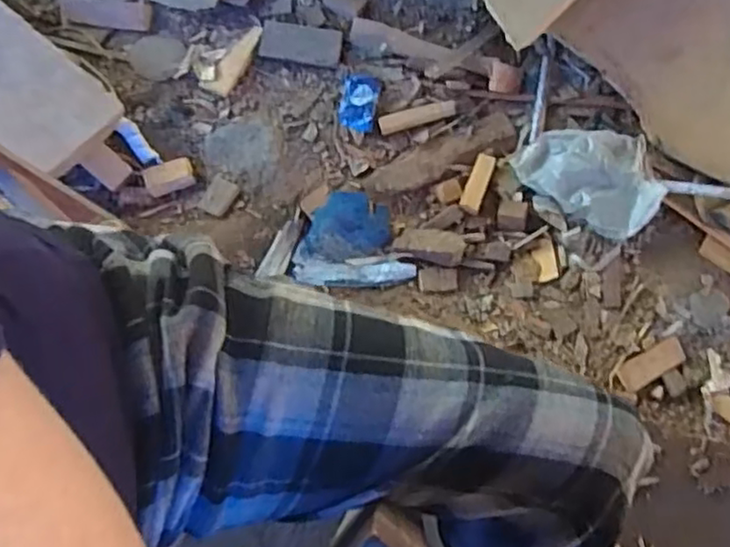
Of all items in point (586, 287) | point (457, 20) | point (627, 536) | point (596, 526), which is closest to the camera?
point (596, 526)

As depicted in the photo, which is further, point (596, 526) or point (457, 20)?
point (457, 20)

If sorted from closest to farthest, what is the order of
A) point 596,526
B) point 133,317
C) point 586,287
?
point 133,317 < point 596,526 < point 586,287

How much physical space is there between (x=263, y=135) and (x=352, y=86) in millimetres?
178

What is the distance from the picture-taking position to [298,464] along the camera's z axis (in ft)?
1.513

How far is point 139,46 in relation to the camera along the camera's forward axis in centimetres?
123.0

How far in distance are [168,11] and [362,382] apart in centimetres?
102.1

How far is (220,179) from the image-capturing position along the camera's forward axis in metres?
1.141

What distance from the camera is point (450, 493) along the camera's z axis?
478 millimetres

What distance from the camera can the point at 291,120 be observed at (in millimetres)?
1171

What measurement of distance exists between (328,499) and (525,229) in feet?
2.370

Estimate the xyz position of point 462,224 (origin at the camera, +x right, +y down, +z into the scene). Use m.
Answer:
(0.166, -0.083, 1.120)

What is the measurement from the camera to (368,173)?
114.4cm

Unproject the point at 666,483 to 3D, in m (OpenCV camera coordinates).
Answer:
(0.447, 0.310, 0.986)

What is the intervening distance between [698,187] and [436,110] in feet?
1.502

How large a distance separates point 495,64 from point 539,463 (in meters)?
0.845

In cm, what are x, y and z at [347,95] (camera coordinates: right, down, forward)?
(-3.1, -31.5, 116.8)

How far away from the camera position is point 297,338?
45.2cm

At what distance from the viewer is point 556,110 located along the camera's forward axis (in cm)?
115.4

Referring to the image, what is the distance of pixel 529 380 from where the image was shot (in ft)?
1.514

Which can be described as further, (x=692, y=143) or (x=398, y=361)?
(x=692, y=143)

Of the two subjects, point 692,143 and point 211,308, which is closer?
point 211,308

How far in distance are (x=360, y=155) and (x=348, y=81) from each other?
0.142 meters
